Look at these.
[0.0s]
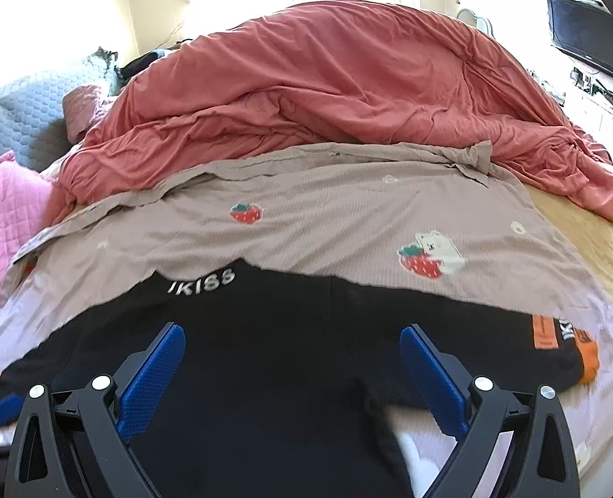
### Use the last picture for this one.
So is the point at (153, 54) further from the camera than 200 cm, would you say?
No

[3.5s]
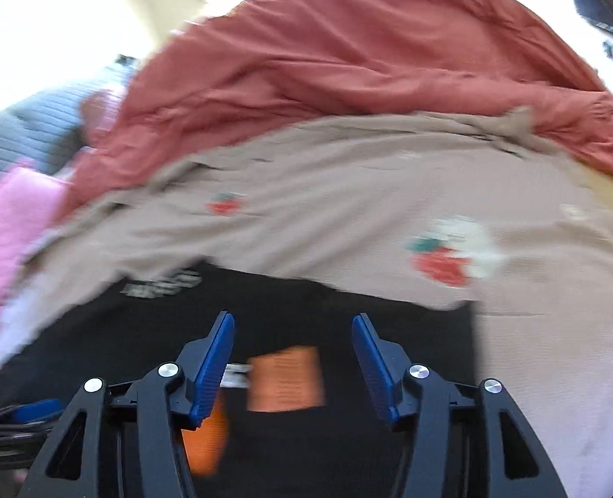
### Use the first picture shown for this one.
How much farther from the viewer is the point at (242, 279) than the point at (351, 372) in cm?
Around 10 cm

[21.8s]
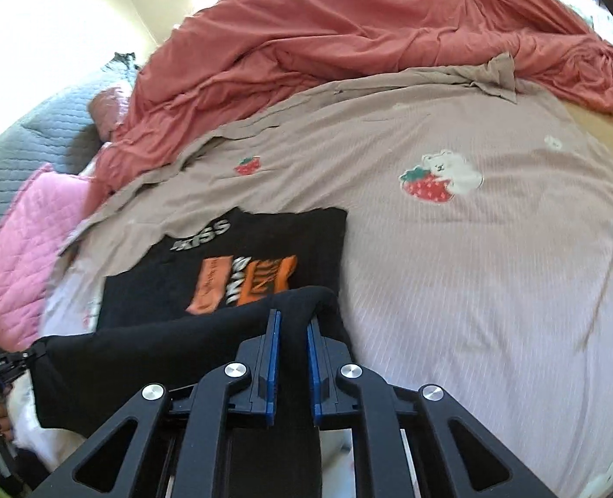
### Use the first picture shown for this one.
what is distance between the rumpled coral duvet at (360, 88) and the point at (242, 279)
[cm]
Around 52 cm

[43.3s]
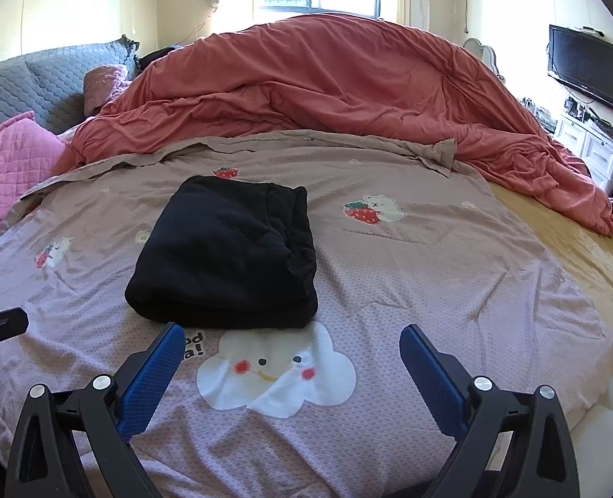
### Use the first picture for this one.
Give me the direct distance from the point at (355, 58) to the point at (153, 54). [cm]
Around 151 cm

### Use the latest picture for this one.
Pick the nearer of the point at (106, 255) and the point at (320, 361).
The point at (320, 361)

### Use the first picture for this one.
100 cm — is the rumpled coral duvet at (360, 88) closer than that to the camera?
Yes

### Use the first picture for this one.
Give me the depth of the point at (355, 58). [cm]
Around 52 cm

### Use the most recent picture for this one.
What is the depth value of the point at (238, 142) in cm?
Around 62 cm

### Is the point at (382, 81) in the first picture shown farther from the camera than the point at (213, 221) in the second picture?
Yes

